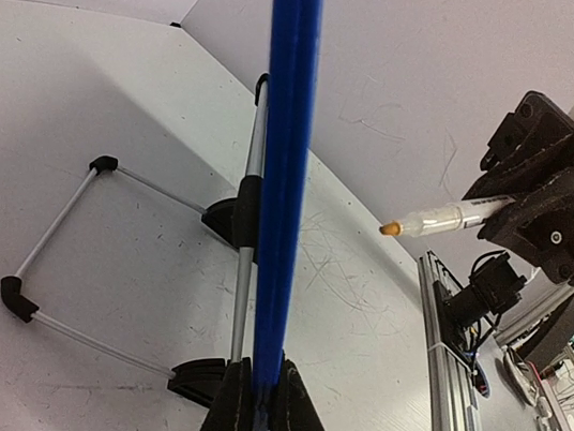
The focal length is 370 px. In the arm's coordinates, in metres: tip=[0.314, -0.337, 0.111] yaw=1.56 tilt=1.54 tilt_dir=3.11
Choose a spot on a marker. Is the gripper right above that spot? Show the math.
Marker: at (465, 213)
Spot straight below the gripper: below the picture
Offset right in the picture ≈ 0.044 m
Offset up in the picture ≈ 0.046 m
Picture right, in the arm's axes = (cos(yaw), sin(yaw)) = (cos(1.56), sin(1.56)) = (0.011, 1.000)
Picture up, in the arm's axes = (-sin(yaw), cos(yaw)) = (-1.000, 0.011)
Move = offset right × picture right + offset up × picture up = 0.044 × (0.011, 1.000) + 0.046 × (-1.000, 0.011) = (-0.046, 0.045) m
Target = tip + move = (0.314, -0.337) + (-0.046, 0.045) = (0.268, -0.292) m
Length of the move = √((-0.046)² + 0.045²) = 0.064 m
Lined up (within 0.02 m)? 0.064 ≥ 0.02, so no
